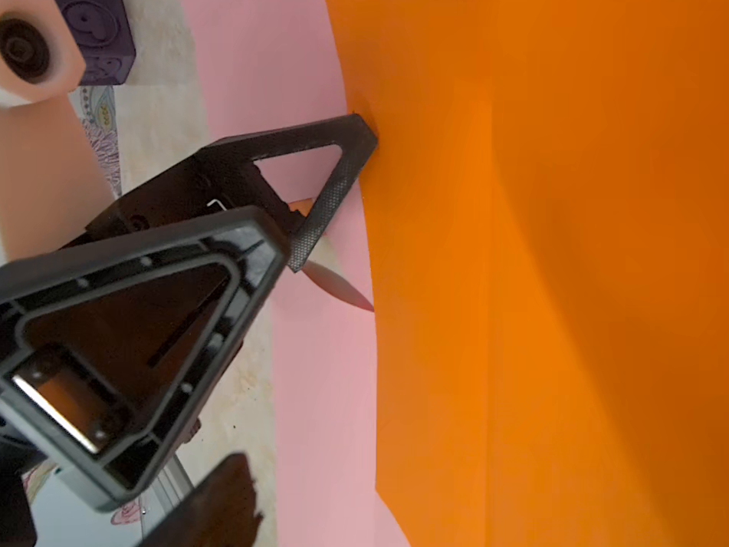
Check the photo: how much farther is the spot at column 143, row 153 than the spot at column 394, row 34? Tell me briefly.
About 30.8 cm.
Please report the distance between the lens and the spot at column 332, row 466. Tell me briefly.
30.4 cm.
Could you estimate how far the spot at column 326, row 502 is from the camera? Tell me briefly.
Somewhere near 32.0 cm.
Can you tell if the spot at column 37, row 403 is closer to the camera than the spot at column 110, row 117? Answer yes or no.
Yes
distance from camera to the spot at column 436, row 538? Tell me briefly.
Somewhere near 23.1 cm.
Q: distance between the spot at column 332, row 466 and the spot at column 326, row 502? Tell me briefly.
Around 2.8 cm.
